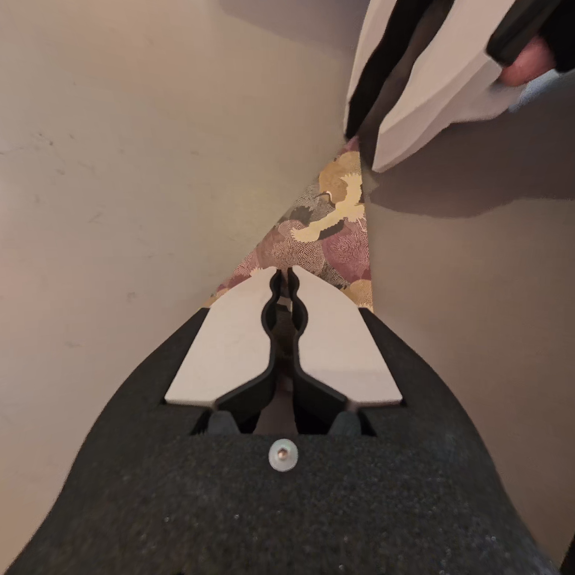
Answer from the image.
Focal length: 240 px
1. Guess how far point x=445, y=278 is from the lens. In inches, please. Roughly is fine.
6 in
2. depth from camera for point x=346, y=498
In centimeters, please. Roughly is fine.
4 cm
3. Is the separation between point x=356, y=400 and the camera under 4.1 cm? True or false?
False
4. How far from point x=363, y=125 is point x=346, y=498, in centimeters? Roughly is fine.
18 cm
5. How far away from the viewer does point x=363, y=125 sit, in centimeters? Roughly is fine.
15 cm
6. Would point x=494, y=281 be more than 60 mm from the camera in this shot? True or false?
True
